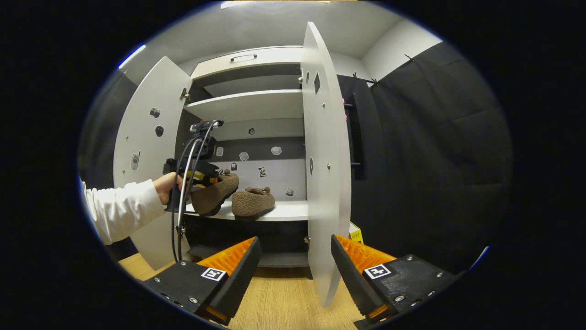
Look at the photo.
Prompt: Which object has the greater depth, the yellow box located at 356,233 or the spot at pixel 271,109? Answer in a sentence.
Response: The spot at pixel 271,109 is further away.

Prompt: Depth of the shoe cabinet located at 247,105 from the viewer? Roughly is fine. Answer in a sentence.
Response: That's 20 inches.

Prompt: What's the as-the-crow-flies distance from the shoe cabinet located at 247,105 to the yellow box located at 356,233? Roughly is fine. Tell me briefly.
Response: Close to 28 inches.

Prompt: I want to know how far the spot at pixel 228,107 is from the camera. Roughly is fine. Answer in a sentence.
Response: The spot at pixel 228,107 sits about 20 inches away.

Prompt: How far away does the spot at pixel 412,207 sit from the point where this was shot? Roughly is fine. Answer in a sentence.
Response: It's about 25 inches away.

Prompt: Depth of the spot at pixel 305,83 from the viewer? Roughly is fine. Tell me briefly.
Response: Roughly 14 inches from the viewpoint.

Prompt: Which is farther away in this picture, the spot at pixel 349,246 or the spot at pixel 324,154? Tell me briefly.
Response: Looks like the spot at pixel 324,154.

